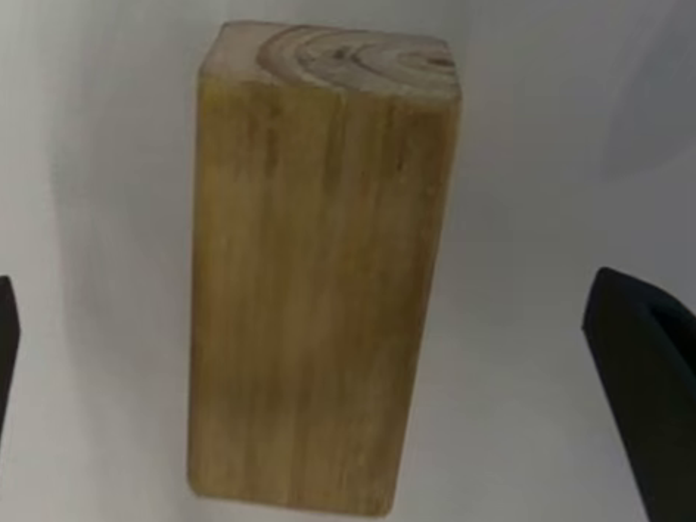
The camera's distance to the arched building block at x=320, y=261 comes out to 11.1cm.
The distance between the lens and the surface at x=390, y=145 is 10.5cm.
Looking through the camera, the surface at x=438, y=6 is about 12.7cm away.
